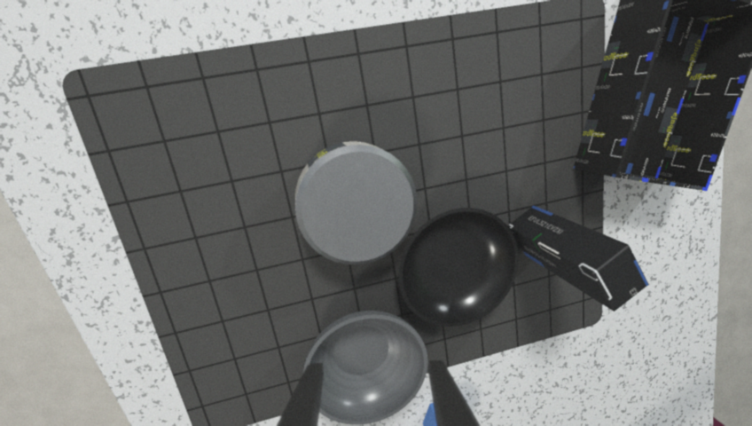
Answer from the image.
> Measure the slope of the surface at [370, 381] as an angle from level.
31°
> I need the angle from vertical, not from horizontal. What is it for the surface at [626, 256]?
89°
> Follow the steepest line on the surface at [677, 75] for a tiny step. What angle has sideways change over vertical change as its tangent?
90°
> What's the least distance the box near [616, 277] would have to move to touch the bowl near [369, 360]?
113 millimeters
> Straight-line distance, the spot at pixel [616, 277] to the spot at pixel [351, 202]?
173 millimeters
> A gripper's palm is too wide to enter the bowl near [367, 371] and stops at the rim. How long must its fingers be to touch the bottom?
28 millimeters
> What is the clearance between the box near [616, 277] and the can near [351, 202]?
94 millimeters
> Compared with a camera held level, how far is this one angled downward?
71°
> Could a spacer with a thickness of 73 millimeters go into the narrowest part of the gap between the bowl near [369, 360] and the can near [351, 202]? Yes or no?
No
